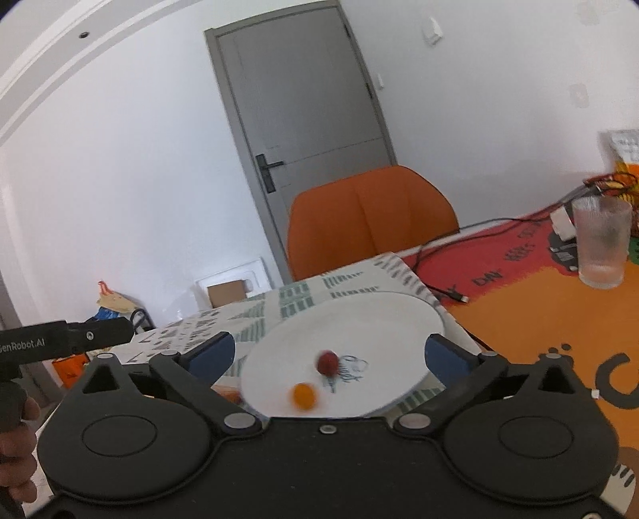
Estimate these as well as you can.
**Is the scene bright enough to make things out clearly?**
Yes, the room is evenly lit and most things are easy to make out, though the image is a little soft.

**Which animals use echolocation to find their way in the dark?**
Most bats and toothed whales, such as dolphins, use echolocation to find their way.

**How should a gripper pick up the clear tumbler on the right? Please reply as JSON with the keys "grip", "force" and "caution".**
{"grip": "around the sides of the tumbler", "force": "gentle but steady", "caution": "keep it upright and avoid snagging the nearby cable"}

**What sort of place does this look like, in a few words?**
An indoor room with a table

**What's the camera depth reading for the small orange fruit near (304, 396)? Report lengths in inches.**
9.8 inches

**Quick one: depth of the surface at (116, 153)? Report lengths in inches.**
58.4 inches

